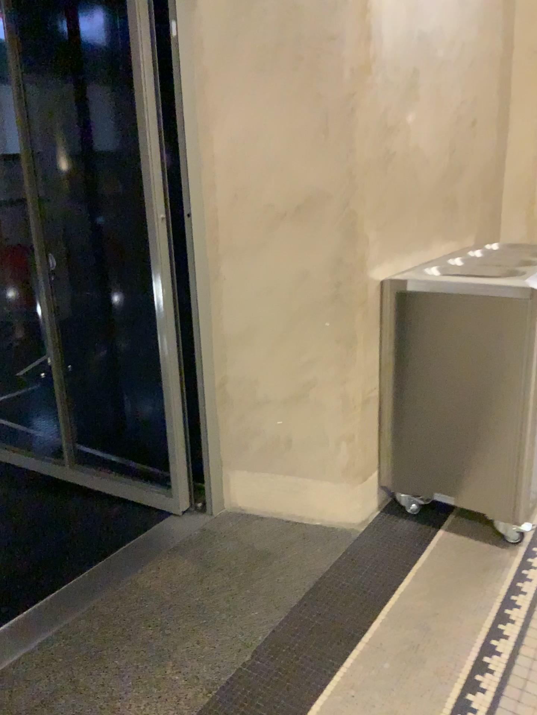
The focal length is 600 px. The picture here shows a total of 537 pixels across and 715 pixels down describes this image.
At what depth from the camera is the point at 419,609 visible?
1940mm

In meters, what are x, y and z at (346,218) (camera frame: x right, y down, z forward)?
(0.28, -0.46, 2.10)

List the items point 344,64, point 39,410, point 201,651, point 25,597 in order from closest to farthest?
1. point 201,651
2. point 344,64
3. point 25,597
4. point 39,410

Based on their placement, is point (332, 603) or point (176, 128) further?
point (176, 128)

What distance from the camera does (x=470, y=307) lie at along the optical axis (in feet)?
6.88

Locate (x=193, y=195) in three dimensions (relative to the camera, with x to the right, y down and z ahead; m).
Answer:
(-0.28, -0.58, 2.24)

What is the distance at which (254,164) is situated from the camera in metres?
2.15

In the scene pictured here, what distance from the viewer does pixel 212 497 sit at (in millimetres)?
2615

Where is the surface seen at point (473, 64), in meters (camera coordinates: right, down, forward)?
(0.95, -1.32, 2.75)

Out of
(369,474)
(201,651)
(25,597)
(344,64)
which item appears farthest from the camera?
(369,474)

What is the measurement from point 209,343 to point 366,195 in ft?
2.74

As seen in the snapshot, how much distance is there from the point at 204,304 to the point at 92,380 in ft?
2.59

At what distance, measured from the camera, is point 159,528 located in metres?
2.46

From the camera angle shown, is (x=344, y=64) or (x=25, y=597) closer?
(x=344, y=64)

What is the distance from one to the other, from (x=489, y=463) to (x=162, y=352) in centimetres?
133

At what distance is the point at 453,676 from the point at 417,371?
1040 mm

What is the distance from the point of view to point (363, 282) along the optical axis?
2.16 metres

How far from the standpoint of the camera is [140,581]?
7.02 feet

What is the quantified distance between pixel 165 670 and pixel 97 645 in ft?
0.82

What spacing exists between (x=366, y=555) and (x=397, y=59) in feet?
5.91

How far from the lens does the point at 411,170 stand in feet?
7.72

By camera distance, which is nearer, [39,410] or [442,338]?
[442,338]

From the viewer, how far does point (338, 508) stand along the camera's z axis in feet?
8.00
